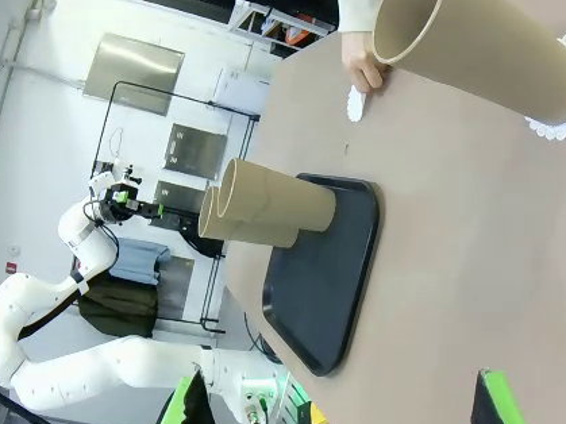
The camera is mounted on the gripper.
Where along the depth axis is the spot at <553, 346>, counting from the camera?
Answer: In camera coordinates, the spot at <553, 346> has a depth of 30.7 cm.
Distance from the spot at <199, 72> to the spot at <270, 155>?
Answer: The spot at <270, 155> and the spot at <199, 72> sit about 361.0 cm from each other.
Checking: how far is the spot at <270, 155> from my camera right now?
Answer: The camera sees the spot at <270, 155> at a depth of 107.9 cm.
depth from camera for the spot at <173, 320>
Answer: The estimated depth of the spot at <173, 320> from the camera is 452.2 cm.
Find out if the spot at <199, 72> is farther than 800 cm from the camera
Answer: no
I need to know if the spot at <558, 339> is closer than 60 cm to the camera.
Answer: yes
